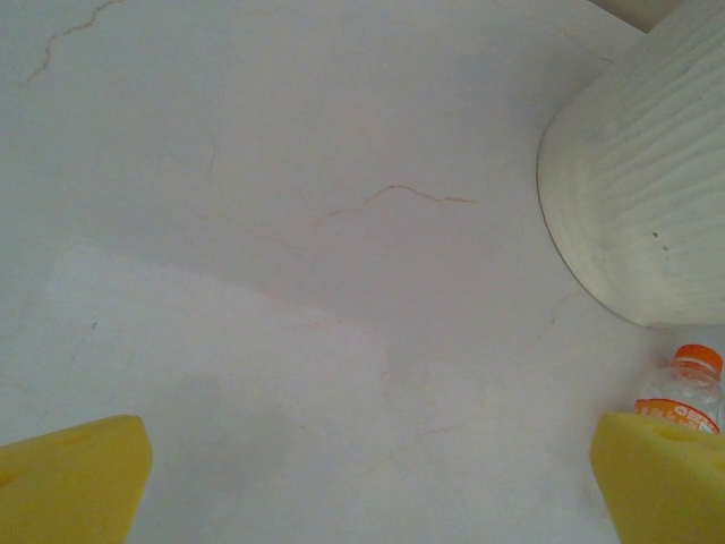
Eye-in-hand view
Q1. In a straight line, how far is the orange-capped bottle from the fingertips (cm)? A rough figure will do. Digits only.
A1. 31

